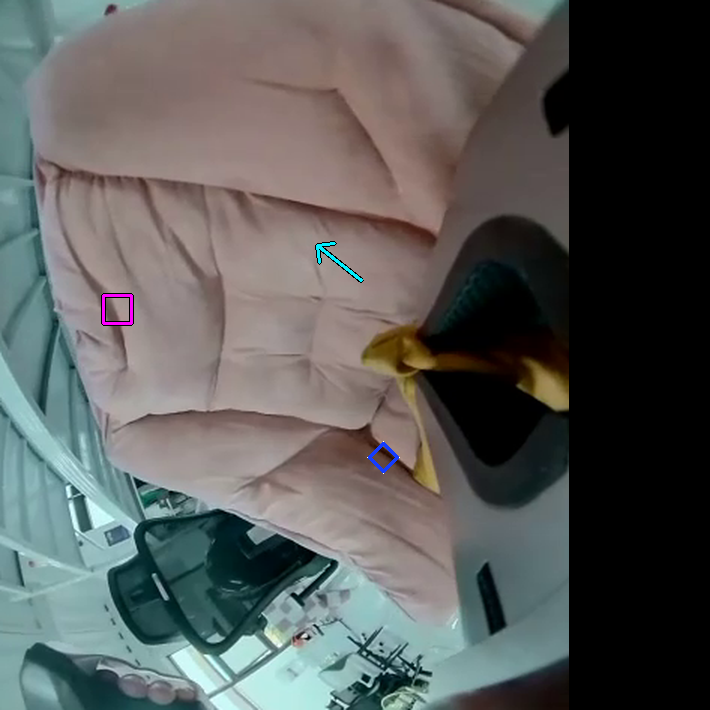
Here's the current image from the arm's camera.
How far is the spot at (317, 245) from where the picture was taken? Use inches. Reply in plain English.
Measured from the camera, the spot at (317, 245) is 9.3 in away.
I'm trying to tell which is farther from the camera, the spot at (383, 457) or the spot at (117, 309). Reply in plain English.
Between the spot at (383, 457) and the spot at (117, 309), the more distant from the lens is the spot at (383, 457).
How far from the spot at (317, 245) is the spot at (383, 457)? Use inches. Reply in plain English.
The spot at (383, 457) and the spot at (317, 245) sit about 14.2 in from each other.
